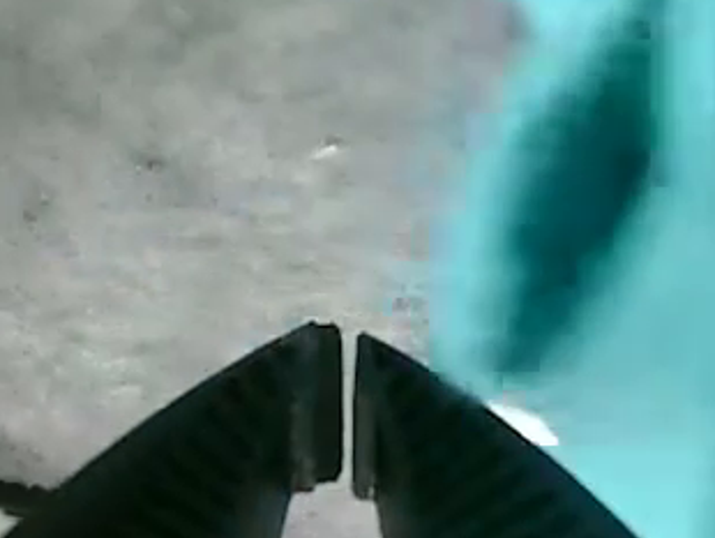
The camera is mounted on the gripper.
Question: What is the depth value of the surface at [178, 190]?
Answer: Around 154 mm.

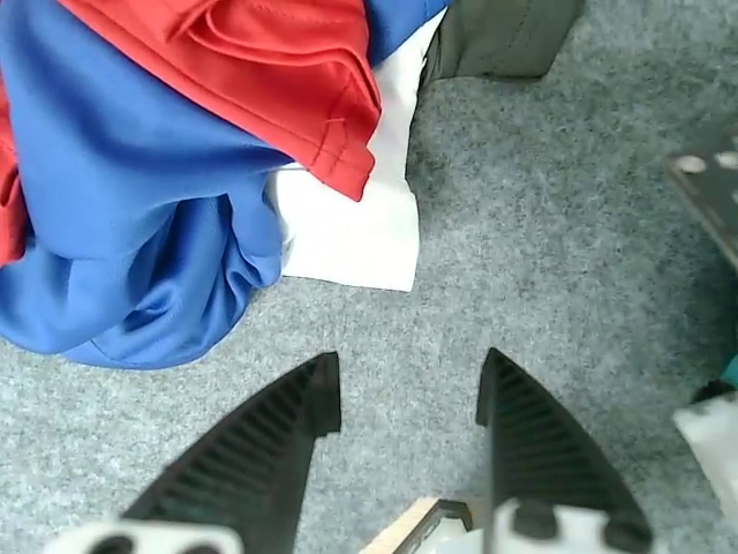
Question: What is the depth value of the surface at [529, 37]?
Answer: Around 195 mm.

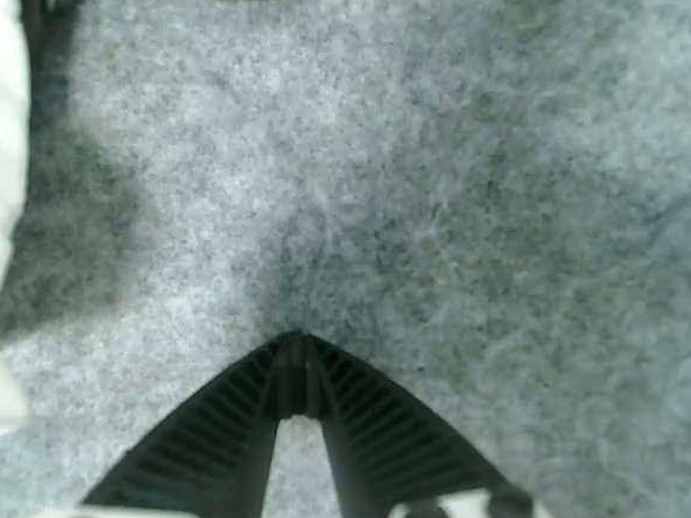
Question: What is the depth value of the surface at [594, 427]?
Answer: Around 125 mm.

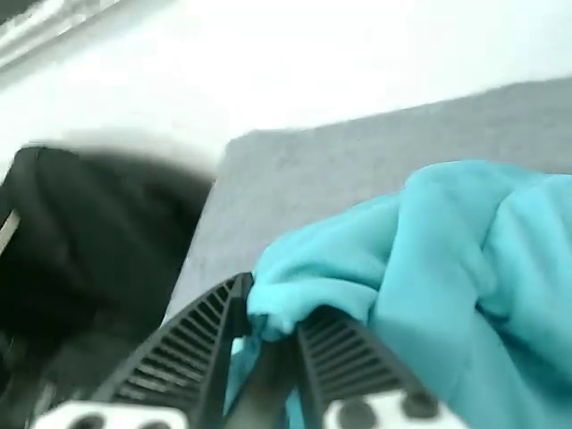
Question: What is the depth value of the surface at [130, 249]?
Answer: Around 717 mm.

